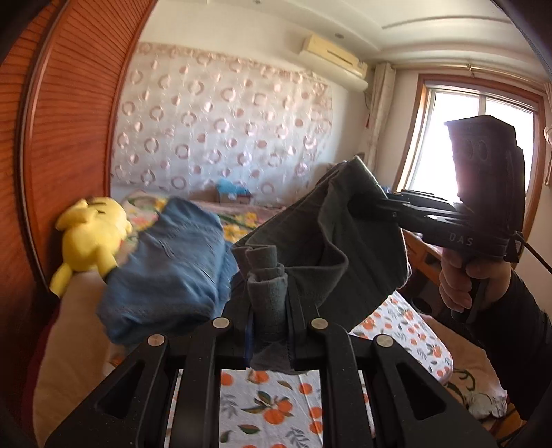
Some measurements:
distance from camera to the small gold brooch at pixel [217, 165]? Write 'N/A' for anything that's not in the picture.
N/A
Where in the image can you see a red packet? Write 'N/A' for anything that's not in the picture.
N/A
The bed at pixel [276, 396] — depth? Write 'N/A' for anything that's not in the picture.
21.6 centimeters
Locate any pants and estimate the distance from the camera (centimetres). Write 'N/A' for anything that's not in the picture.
[327, 241], 12.7 centimeters
